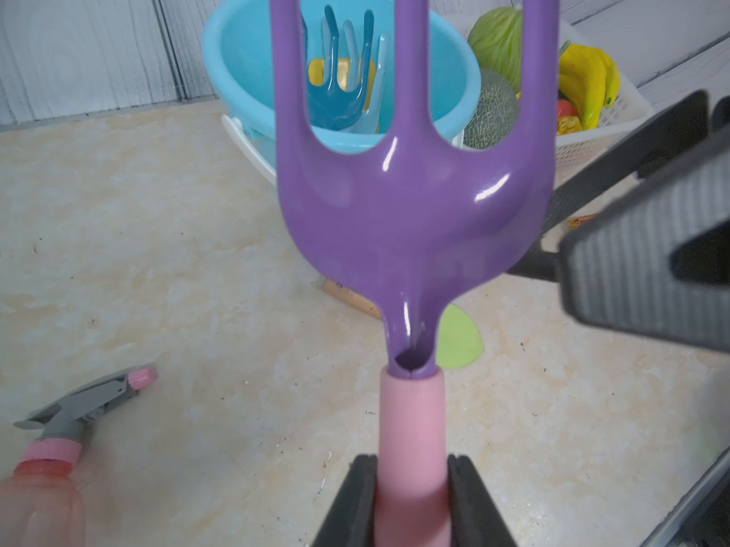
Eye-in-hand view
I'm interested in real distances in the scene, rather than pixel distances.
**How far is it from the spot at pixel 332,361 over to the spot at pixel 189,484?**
About 144 millimeters, straight-line.

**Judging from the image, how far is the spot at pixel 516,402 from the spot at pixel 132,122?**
Best guess: 567 millimeters.

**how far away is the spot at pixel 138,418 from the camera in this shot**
About 284 millimeters from the camera.

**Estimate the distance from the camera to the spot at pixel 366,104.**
328 millimeters from the camera.

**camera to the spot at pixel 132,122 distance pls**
443 millimeters.

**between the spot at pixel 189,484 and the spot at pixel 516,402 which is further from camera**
Probably the spot at pixel 516,402.

